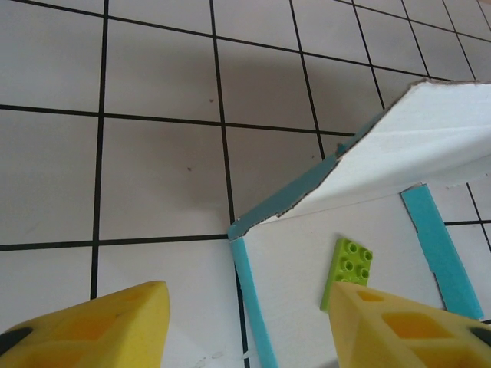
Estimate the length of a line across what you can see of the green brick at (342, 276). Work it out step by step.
True size ~ 3.4 cm
Edge pixels: (329, 273), (367, 283)
Size in pixels = sqrt((367 - 329)**2 + (283 - 273)**2) = 39 px
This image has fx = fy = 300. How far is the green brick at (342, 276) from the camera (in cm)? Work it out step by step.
Distance from the camera = focal length * true size / size in pixels = 300 * 3.4 / 39 = 26.2 cm
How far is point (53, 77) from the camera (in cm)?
23.3
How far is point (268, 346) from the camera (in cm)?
21.5
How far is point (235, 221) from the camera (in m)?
0.242
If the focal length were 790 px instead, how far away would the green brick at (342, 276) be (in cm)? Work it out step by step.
Distance from the camera = focal length * true size / size in pixels = 790 * 3.4 / 39 = 68.9 cm
